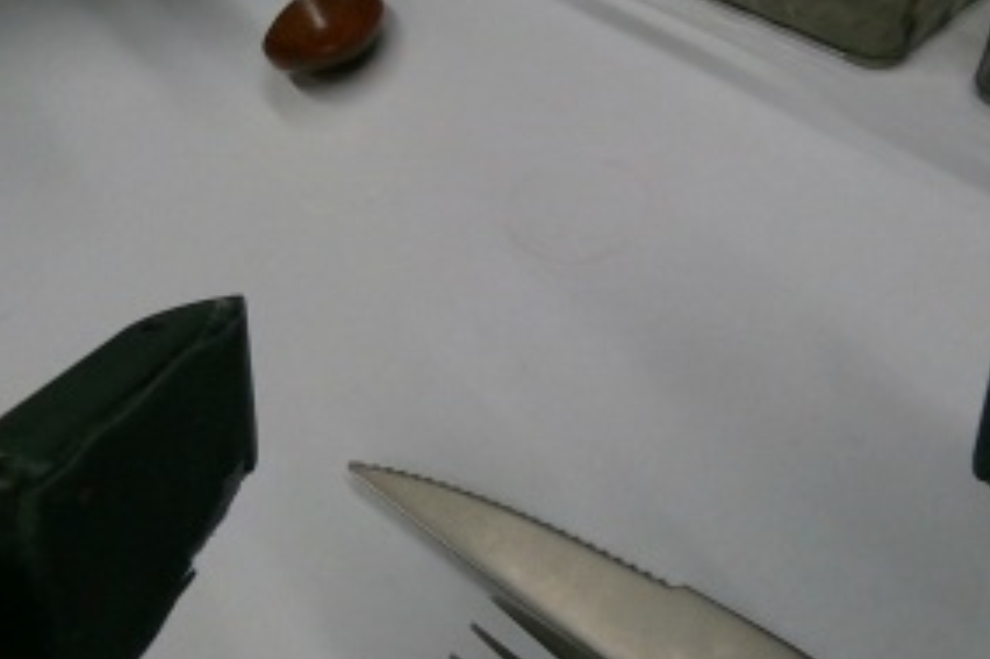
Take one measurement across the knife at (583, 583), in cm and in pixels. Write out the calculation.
Physical size ≈ 1.6 cm
Edge pixels: (560, 636), (598, 550)
Apparent size = √((598 − 560)² + (636 − 550)²) = 94 px
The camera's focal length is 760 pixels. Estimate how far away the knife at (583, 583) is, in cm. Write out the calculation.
Distance = focal length × physical size ÷ apparent size = 760 × 1.6 ÷ 94 = 12.9 cm
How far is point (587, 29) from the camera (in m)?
0.26
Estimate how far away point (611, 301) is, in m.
0.18
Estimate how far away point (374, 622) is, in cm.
14.2
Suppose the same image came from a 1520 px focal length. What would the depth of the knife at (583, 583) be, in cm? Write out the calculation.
Distance = focal length × physical size ÷ apparent size = 1520 × 1.6 ÷ 94 = 25.9 cm
